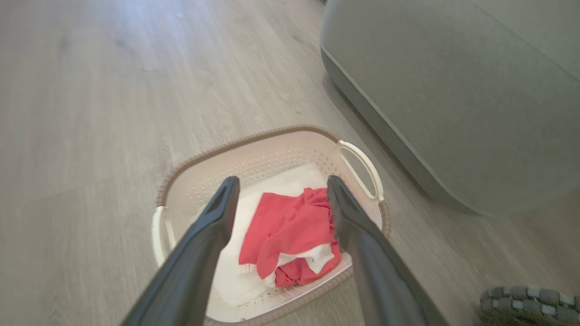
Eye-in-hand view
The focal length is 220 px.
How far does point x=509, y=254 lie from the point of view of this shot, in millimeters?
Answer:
approx. 470mm
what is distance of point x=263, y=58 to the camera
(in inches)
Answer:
approx. 27.7in
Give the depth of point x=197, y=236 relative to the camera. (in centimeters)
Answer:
approx. 7.4cm
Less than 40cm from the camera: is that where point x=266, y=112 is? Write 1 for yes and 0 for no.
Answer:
0
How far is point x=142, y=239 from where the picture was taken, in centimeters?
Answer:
approx. 39.8cm
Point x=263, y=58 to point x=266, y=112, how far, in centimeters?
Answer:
approx. 22.6cm
